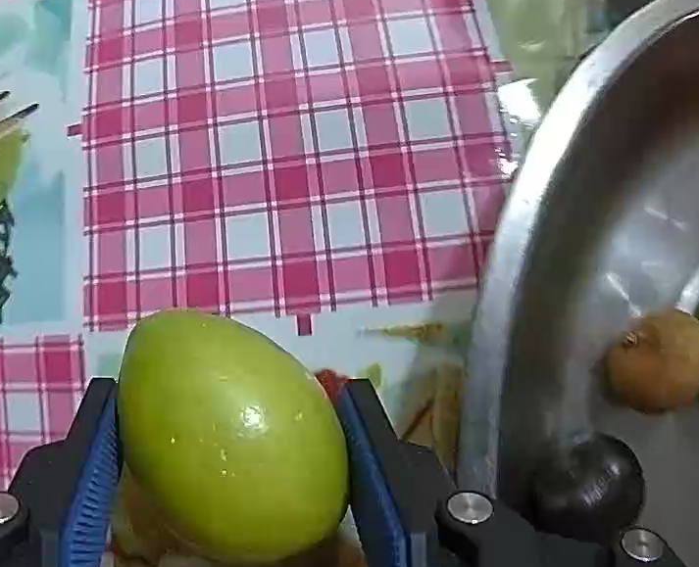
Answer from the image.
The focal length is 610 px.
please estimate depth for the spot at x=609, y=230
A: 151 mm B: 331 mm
A
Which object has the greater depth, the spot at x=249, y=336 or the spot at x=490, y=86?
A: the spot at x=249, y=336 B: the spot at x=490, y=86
B
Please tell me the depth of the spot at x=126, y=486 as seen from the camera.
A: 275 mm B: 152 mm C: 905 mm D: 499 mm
B
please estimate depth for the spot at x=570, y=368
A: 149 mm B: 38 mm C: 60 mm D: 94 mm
A
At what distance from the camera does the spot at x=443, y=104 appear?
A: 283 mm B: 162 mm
B
